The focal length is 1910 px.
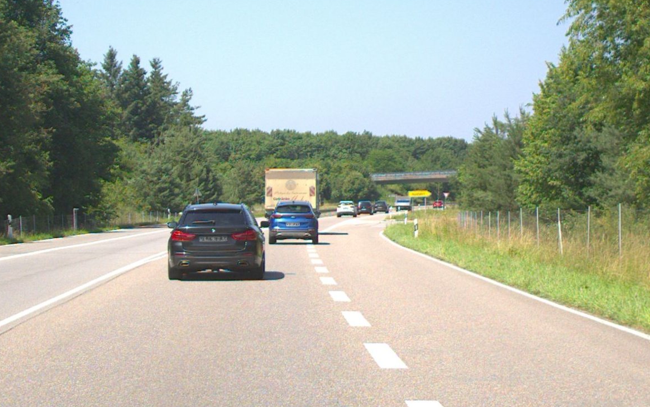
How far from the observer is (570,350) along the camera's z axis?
19209mm

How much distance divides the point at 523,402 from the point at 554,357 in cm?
427

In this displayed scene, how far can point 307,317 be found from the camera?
2451 cm

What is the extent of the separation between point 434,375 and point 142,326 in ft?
22.5

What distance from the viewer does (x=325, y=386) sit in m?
15.6

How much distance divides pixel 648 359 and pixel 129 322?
7634 mm

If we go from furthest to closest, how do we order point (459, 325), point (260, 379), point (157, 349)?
point (459, 325) → point (157, 349) → point (260, 379)

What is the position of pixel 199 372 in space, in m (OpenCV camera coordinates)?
(-1.09, 1.46, 16.62)

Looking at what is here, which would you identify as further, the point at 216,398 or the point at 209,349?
the point at 209,349

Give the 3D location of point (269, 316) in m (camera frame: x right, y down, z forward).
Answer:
(-0.70, 1.45, 24.56)

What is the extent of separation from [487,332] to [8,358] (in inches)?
246

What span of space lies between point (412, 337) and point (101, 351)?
383cm

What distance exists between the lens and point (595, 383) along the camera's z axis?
15859mm

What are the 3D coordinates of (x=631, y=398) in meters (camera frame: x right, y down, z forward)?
(2.35, 1.48, 14.71)

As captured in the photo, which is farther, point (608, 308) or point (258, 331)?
point (608, 308)

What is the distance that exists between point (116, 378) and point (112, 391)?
4.08 feet

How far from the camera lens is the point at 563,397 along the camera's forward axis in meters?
14.8

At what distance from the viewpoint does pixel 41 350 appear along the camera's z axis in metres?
18.7

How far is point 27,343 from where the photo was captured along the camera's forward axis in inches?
765

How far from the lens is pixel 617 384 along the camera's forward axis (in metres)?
15.8

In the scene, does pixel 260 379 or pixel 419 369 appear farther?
pixel 419 369

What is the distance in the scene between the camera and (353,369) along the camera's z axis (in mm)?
17029

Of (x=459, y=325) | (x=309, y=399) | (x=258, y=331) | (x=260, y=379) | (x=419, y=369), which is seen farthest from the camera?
(x=459, y=325)
